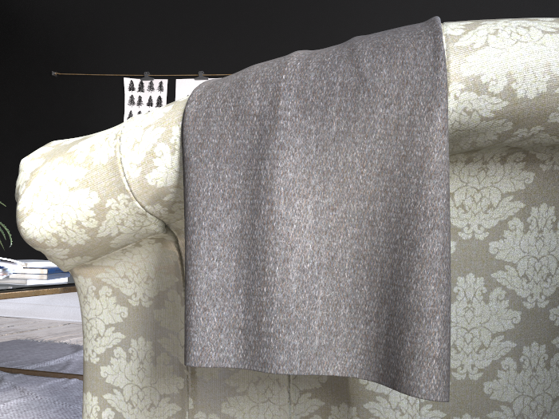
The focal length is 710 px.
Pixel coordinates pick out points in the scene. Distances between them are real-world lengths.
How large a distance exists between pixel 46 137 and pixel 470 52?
589 cm

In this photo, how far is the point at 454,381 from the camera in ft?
3.84

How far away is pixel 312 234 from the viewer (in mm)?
1019

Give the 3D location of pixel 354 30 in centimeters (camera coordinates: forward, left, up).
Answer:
(549, -58, 139)

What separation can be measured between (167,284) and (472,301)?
1.80ft

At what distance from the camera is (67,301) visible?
20.4 feet

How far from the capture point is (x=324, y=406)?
1.22m

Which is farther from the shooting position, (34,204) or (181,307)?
(181,307)

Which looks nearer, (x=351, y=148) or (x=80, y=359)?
(x=351, y=148)

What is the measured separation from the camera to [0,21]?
6615 mm

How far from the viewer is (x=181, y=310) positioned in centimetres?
130

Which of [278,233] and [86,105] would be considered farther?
[86,105]

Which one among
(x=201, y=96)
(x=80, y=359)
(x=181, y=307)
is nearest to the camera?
(x=201, y=96)

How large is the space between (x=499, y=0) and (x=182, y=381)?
4.61 metres

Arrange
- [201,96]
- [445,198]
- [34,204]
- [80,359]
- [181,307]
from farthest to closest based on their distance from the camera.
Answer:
[80,359]
[181,307]
[34,204]
[201,96]
[445,198]

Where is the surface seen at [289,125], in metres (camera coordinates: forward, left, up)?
(1.03, -0.02, 0.12)

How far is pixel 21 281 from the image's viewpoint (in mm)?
2913

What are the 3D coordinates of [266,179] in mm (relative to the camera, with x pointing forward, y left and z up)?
(1020, 18, 42)

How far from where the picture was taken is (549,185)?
3.80 ft

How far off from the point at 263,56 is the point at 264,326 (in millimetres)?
4936

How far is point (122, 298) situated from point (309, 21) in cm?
461

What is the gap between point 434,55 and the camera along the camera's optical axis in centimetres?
99

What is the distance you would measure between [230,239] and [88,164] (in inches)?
11.4
